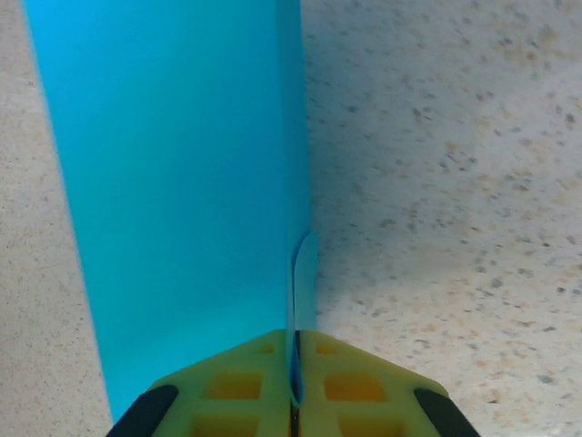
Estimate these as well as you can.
Say the depth of point (30, 209). Report lengths in metres.
Approximately 0.324 m
Point (436, 286) — depth in metres?
Approximately 0.139 m
Tell which is farther away: point (15, 313) or point (370, 346).
Point (15, 313)
